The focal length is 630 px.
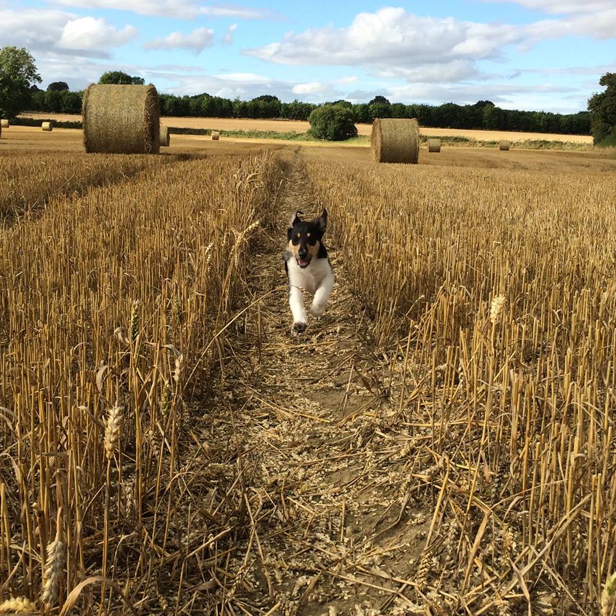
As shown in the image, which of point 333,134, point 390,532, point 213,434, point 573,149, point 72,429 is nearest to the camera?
point 72,429

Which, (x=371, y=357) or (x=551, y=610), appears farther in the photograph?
(x=371, y=357)

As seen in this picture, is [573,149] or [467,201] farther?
[573,149]

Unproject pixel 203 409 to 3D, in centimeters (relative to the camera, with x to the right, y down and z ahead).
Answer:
(-64, 62, 386)

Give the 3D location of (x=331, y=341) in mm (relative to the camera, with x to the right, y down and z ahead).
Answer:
(197, 277, 5281)

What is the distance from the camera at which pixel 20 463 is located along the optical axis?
6.15 feet

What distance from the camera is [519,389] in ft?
8.91

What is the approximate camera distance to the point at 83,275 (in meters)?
5.24

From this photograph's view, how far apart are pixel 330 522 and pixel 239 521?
1.32 ft

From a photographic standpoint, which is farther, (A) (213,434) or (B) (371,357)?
(B) (371,357)

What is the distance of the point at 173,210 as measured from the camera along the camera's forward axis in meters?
8.19

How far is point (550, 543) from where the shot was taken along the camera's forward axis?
84.0 inches

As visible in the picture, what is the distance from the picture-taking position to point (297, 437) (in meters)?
3.60

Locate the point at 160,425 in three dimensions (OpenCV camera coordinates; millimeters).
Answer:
(-651, 518, 2770)

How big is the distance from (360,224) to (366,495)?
16.1 ft

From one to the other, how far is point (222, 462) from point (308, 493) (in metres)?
0.50

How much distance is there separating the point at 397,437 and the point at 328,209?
7.32 meters

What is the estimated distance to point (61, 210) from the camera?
315 inches

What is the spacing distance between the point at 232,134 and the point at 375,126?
31058 millimetres

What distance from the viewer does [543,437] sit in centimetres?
262

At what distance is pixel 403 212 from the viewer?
8.57m

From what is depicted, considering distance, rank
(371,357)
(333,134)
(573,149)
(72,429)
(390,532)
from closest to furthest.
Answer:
(72,429) → (390,532) → (371,357) → (573,149) → (333,134)

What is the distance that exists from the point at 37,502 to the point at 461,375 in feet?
7.40
